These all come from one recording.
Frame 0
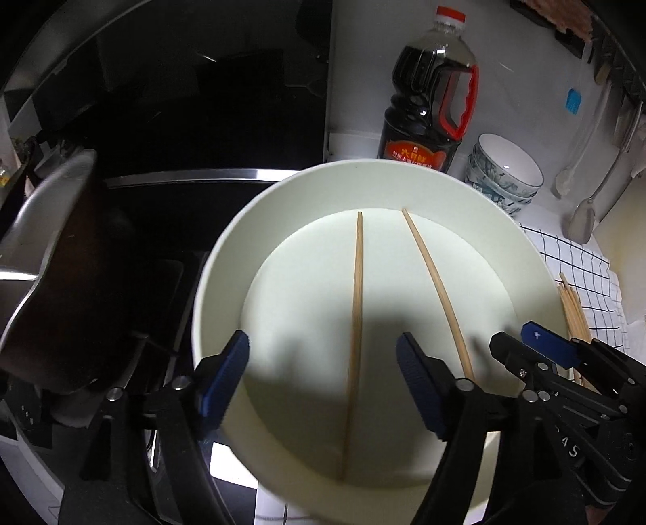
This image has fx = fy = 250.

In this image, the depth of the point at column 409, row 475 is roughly 124 mm.
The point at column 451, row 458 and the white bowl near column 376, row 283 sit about 172 mm from each other.
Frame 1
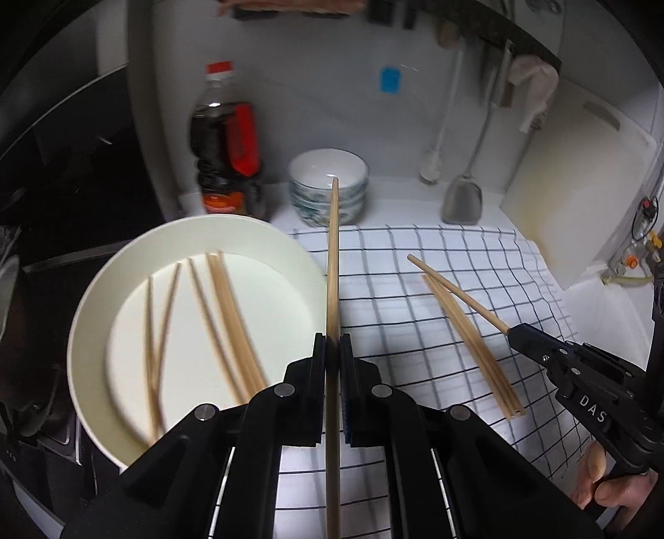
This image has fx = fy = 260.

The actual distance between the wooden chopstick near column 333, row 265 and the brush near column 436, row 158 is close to 387 mm.
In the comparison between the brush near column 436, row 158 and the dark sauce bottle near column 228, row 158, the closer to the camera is the dark sauce bottle.
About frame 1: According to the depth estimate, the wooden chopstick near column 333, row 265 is 153 mm from the camera.
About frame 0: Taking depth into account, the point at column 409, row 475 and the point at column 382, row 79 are 432 mm apart.
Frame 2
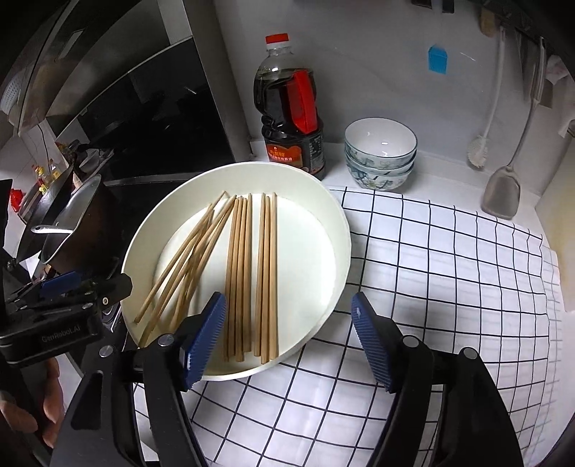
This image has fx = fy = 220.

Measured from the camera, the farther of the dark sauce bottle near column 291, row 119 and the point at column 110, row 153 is the point at column 110, row 153.
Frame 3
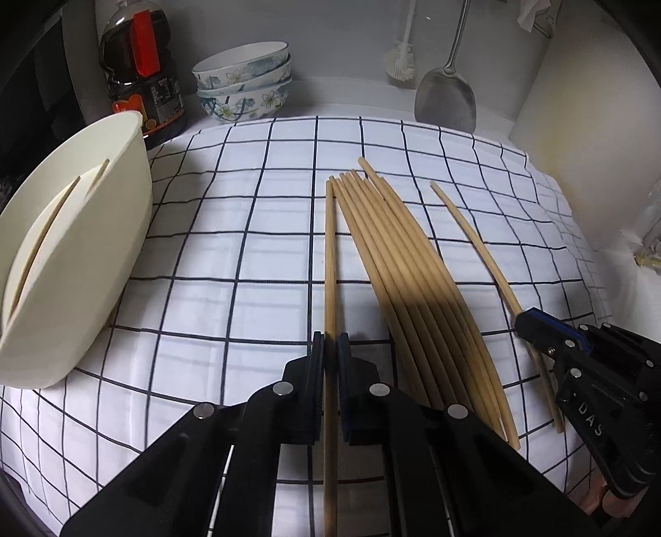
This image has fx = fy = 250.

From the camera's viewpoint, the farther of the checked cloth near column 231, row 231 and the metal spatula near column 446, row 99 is the metal spatula.
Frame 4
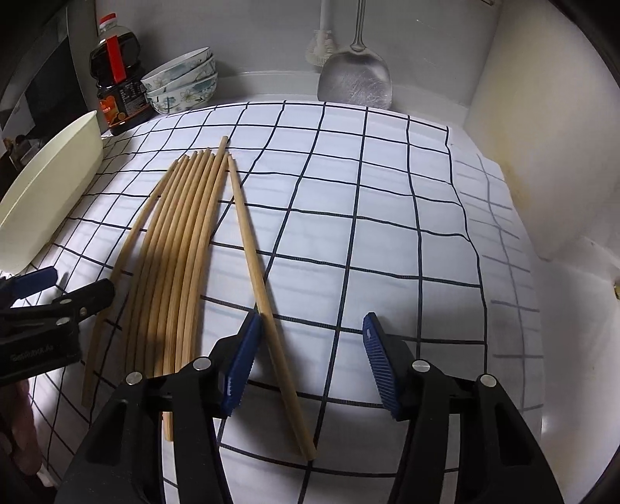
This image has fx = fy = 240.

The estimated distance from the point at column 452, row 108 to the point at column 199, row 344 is 448 mm.
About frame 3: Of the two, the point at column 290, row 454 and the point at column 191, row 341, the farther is the point at column 191, row 341.
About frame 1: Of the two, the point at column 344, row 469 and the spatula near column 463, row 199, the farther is the spatula near column 463, row 199.
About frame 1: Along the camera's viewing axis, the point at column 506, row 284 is 360 mm out.
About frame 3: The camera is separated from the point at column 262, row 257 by 164 mm.
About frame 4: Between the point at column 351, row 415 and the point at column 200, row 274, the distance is 118 mm.
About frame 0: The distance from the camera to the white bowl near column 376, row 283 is 209 mm.
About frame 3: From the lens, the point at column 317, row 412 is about 70 mm away.
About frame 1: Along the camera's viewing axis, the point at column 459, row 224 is 417 mm out.
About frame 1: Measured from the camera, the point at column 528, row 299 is 339 mm away.
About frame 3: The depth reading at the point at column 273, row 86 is 213 mm.
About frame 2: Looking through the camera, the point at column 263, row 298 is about 245 mm away.
